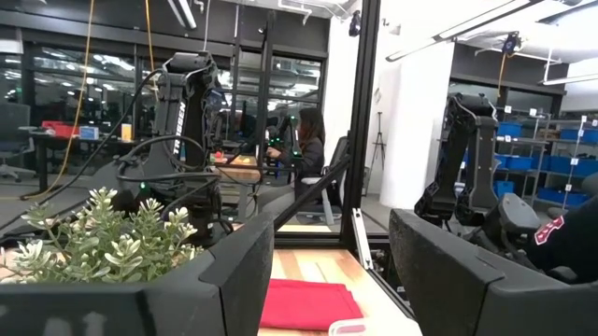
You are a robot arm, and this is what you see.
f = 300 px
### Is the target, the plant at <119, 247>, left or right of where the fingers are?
left

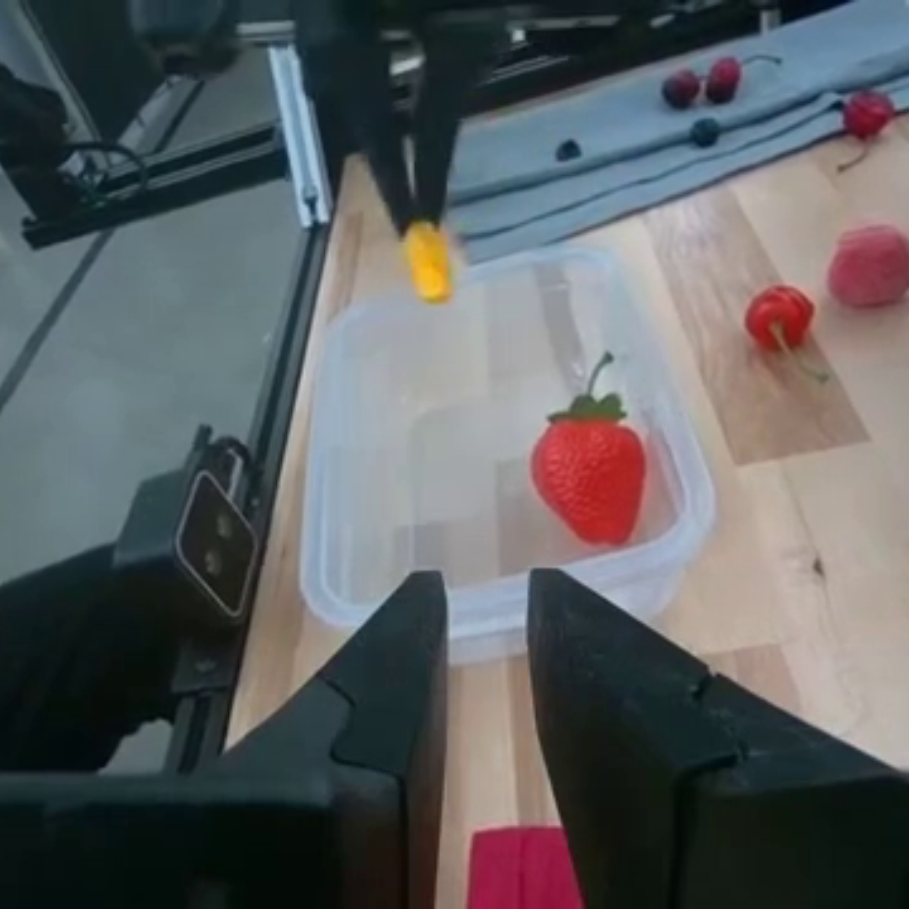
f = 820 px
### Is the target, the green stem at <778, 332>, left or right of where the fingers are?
right

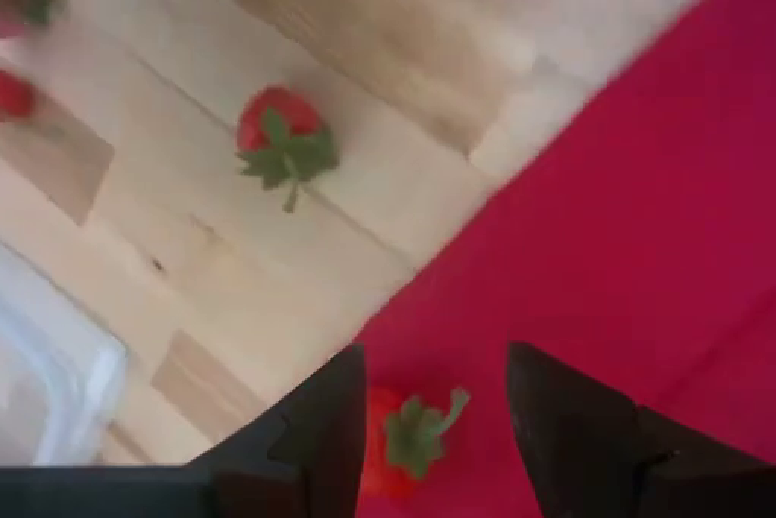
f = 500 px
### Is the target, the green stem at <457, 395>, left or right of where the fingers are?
right

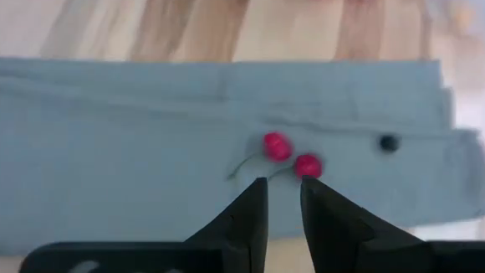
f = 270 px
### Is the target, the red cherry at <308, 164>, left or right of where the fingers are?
right

